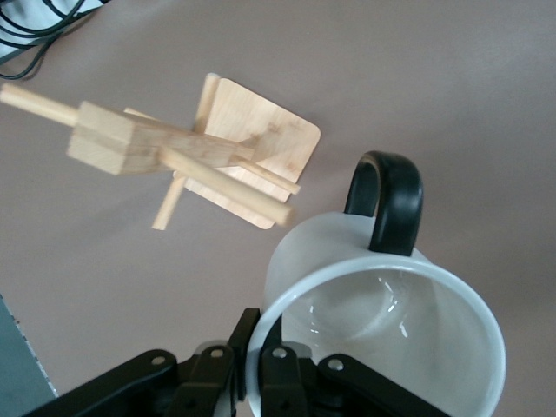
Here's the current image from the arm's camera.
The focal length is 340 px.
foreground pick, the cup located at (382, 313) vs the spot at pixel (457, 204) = cup located at (382, 313)
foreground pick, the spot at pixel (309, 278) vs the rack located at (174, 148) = spot at pixel (309, 278)
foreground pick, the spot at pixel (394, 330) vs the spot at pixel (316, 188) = spot at pixel (394, 330)
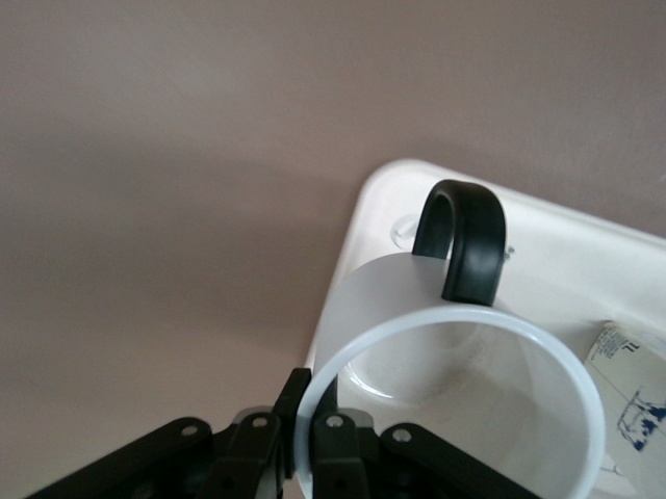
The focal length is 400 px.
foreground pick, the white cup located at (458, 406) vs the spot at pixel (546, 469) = spot at pixel (546, 469)
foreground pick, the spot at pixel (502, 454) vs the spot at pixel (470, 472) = spot at pixel (470, 472)
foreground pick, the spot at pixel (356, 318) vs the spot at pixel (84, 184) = spot at pixel (356, 318)
